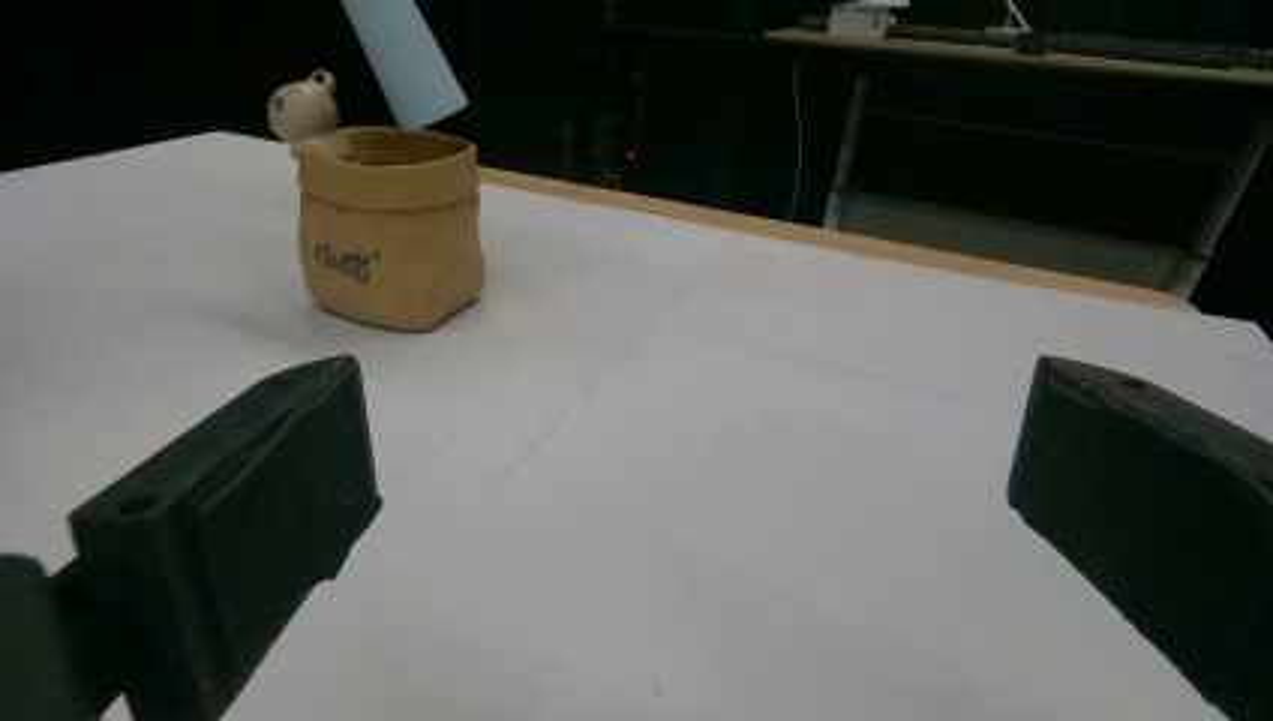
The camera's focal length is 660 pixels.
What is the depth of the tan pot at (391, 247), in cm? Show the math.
Actual size ≈ 7.7 cm
Edge pixels: (300, 231), (474, 226)
Size in the image = √((474 − 300)² + (231 − 226)²) = 174 px
Distance from the camera = focal length × actual size / size in the image = 660 × 7.7 / 174 = 29.2 cm
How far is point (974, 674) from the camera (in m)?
0.16
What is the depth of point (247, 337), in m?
0.29
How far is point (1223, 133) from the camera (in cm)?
127.0
